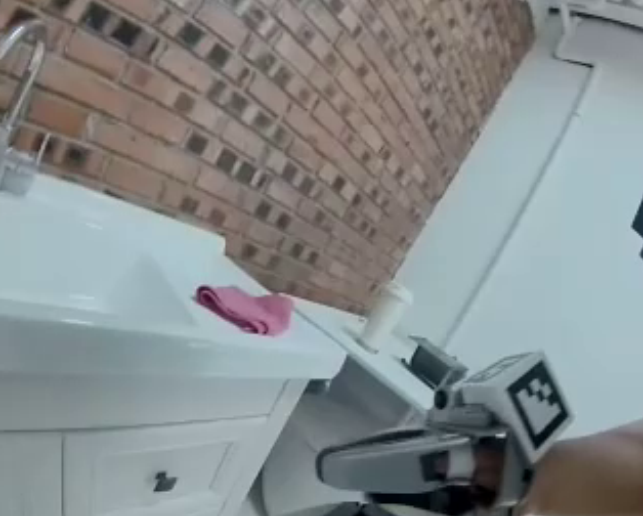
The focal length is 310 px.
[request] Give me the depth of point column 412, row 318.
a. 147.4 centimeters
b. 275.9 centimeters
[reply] a
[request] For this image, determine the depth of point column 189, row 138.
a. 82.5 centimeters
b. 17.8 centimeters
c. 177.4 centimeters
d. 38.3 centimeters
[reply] a
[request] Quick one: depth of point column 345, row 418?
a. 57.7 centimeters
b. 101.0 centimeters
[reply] b
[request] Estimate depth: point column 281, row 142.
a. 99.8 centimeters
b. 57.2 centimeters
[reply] a
